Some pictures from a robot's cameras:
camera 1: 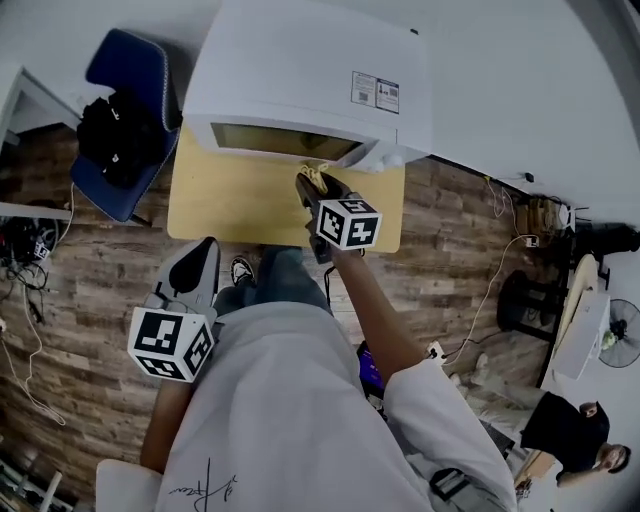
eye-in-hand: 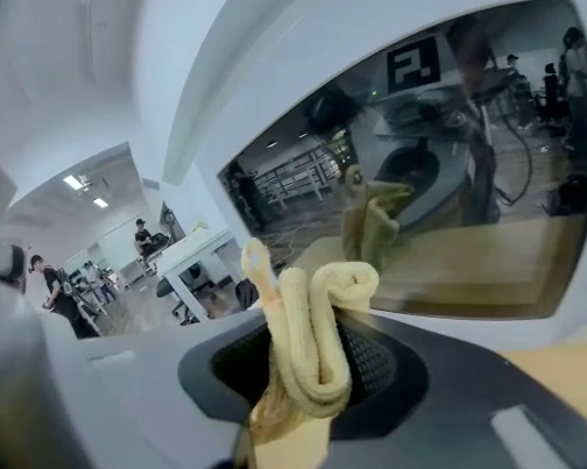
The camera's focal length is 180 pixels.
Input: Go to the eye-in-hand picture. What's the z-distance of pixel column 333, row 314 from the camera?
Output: 6.6 centimetres
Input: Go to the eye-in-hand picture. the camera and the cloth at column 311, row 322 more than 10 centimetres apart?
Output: Nope
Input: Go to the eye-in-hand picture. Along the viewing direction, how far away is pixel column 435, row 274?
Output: 9.1 centimetres
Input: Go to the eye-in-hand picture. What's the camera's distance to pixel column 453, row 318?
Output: 9.6 centimetres
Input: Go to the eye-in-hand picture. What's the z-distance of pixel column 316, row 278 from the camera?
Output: 6.9 centimetres
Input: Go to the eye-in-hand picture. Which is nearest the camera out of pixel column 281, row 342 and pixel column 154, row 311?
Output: Pixel column 281, row 342
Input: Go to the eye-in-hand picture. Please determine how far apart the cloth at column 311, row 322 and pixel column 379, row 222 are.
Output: 7.0 centimetres
